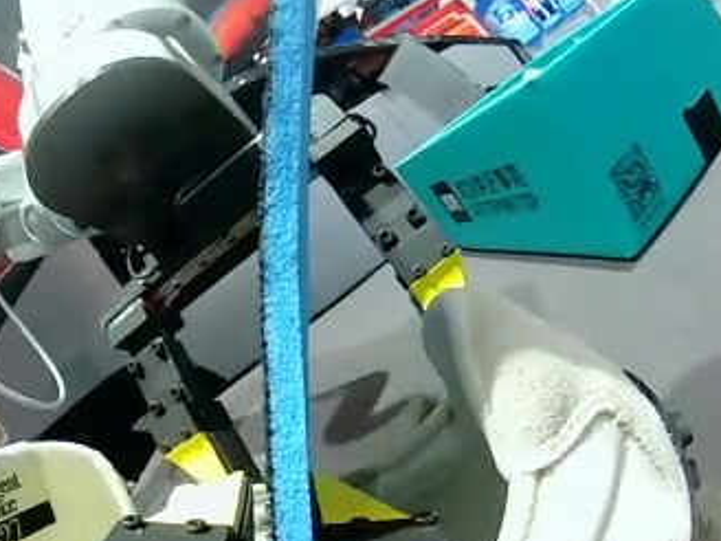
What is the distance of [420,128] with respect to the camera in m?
2.62

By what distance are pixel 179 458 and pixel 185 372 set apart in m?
0.03

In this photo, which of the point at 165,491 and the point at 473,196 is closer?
the point at 473,196

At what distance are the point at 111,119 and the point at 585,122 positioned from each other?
10.93 inches

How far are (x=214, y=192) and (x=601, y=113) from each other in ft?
0.85

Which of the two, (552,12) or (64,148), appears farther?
(552,12)

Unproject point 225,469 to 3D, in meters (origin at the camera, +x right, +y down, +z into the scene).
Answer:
(-0.046, 0.070, 0.148)

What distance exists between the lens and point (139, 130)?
13.1cm

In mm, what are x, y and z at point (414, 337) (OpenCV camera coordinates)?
(56, 67, 469)

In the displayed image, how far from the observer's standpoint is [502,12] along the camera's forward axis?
624.1 centimetres

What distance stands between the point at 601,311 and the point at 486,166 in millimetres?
172

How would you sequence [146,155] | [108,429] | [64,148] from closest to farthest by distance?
1. [64,148]
2. [146,155]
3. [108,429]

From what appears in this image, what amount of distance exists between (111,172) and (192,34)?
0.360ft

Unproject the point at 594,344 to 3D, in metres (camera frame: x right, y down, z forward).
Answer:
(0.143, 0.041, 0.255)

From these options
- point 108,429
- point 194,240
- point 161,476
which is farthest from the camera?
point 108,429

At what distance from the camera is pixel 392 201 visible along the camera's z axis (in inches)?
6.20

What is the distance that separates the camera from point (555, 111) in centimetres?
27.3

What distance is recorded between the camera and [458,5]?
6.50 metres

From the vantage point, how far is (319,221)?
248.3cm

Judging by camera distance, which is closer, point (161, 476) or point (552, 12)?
point (161, 476)

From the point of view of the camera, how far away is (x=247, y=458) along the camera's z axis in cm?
16.2

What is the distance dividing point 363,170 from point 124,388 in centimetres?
268.2

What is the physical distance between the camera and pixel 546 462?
0.08 meters
